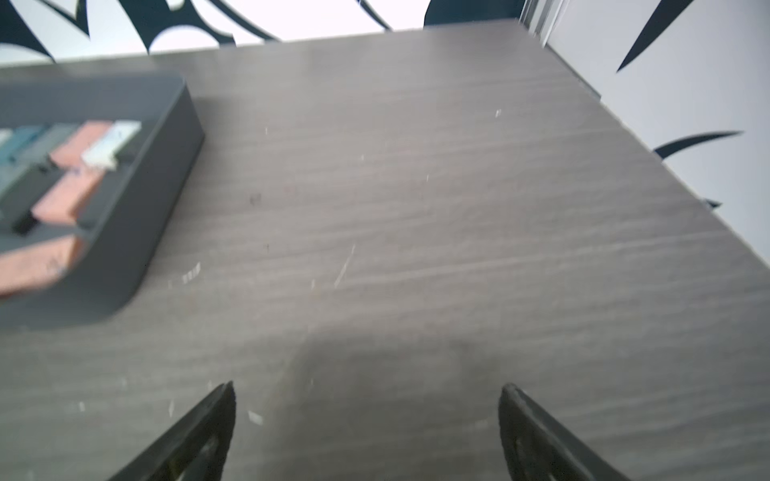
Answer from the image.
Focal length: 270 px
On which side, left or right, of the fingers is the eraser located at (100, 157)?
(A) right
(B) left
B
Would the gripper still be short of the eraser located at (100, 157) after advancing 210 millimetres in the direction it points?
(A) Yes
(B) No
B
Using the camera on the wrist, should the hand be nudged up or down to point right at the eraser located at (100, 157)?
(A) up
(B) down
A
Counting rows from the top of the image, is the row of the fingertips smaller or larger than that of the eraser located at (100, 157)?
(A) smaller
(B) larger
B
